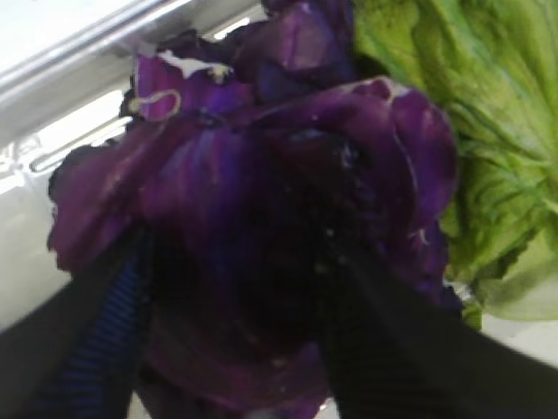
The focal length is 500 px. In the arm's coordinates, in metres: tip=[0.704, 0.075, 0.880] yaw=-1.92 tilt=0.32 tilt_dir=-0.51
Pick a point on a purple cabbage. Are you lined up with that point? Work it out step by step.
Purple cabbage: at (252, 160)
Spot straight below the gripper: (233, 264)
Gap right in the picture ≈ 0.003 m
Gap up in the picture ≈ 0.027 m
Picture right, in the arm's axes = (cos(yaw), sin(yaw)) = (cos(-1.92), sin(-1.92)) = (-0.342, -0.940)
Picture up, in the arm's axes = (-sin(yaw), cos(yaw)) = (0.940, -0.342)
Move = gap right × picture right + gap up × picture up = 0.003 × (-0.342, -0.940) + 0.027 × (0.940, -0.342) = (0.024, -0.012) m
Target = tip + move = (0.704, 0.075) + (0.024, -0.012) = (0.728, 0.063) m
Length of the move = √(0.024² + (-0.012)²) = 0.027 m
Lined up (within 0.02 m)? 0.027 ≥ 0.02, so no
